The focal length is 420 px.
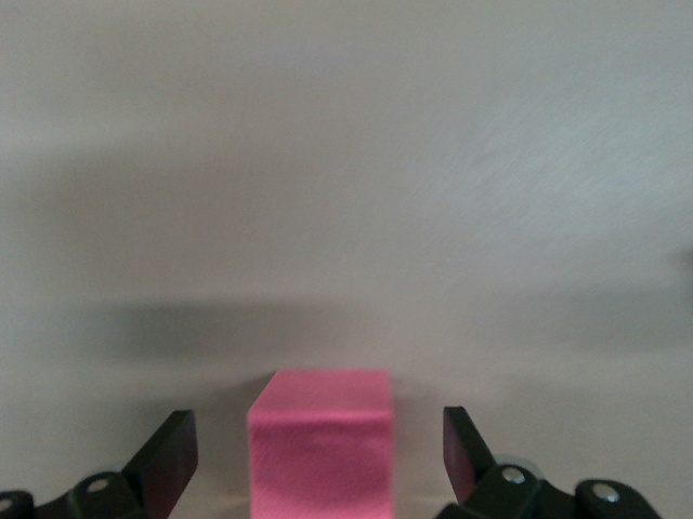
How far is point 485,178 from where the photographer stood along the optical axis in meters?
0.222

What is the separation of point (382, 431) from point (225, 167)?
0.521 ft

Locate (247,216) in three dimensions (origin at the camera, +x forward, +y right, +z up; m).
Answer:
(0.230, -0.056, 0.024)

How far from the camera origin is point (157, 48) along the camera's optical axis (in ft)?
0.757

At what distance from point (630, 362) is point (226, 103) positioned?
0.258m

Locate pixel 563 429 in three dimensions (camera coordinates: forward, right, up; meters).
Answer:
(0.223, 0.115, -0.091)

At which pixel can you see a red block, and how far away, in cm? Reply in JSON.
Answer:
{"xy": [319, 449], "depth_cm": 16.3}

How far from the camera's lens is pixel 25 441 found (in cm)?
24.3

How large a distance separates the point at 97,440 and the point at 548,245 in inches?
10.85

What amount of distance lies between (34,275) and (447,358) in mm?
240

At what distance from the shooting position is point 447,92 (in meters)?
0.221

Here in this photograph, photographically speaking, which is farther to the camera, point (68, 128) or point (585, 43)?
point (68, 128)

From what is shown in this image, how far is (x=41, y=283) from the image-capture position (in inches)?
9.44

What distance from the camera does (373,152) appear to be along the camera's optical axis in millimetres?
225

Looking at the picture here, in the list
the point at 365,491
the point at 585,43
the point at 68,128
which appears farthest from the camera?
the point at 68,128

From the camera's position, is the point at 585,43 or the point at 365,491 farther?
the point at 585,43

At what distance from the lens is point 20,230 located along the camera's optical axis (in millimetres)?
240

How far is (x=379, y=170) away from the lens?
0.737 feet
